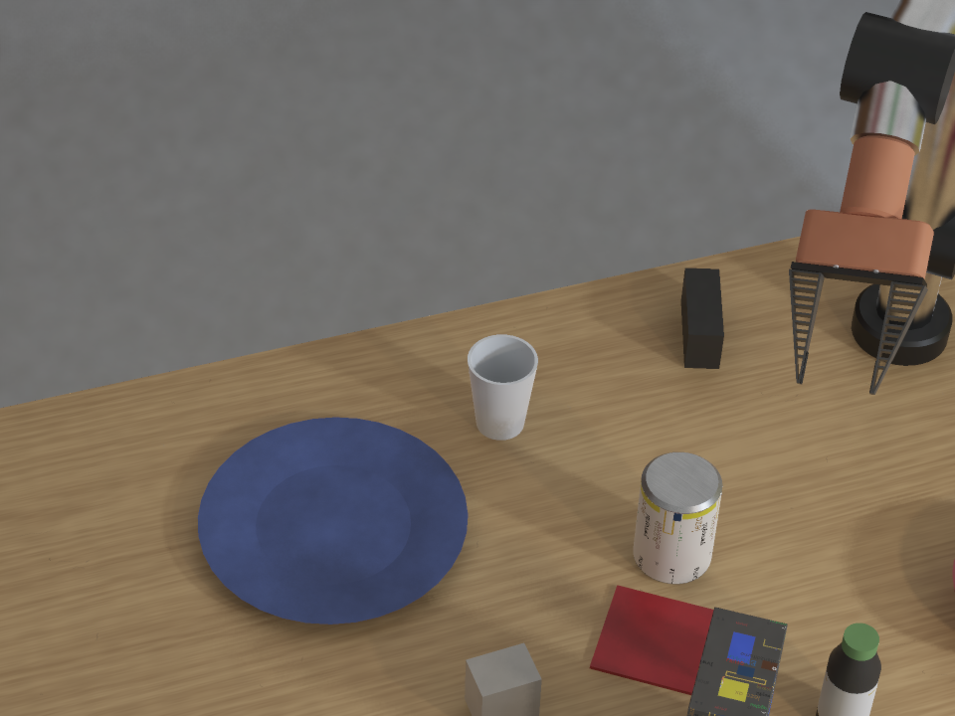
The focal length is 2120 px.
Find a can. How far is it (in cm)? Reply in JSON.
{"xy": [676, 517], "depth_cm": 190.1}
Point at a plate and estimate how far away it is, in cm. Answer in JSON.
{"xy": [332, 520], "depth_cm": 201.4}
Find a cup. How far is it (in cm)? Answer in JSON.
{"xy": [501, 384], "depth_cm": 202.5}
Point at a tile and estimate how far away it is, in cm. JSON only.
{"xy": [653, 639], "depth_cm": 192.3}
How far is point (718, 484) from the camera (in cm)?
191.6
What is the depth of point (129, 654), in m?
1.905
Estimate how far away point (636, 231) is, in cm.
338.6
